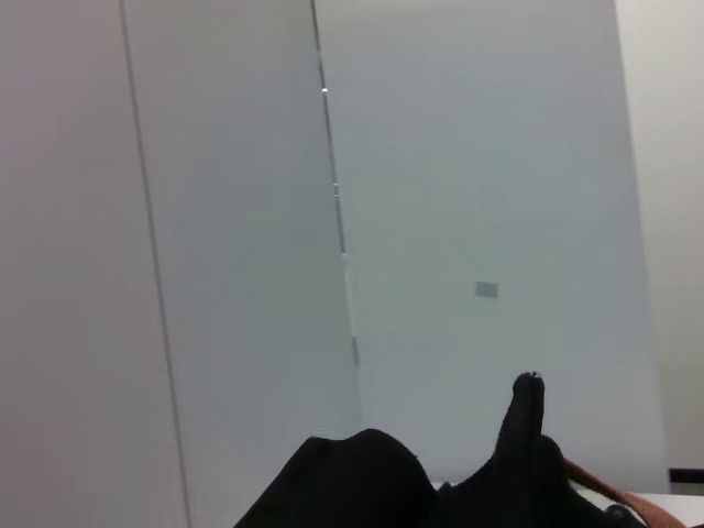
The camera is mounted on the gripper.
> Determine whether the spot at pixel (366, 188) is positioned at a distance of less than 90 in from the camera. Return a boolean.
true
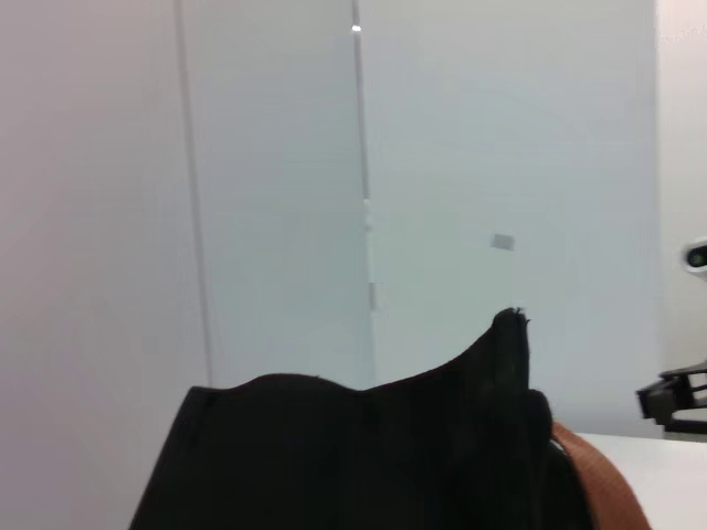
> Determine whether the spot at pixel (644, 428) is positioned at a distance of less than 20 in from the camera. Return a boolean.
false
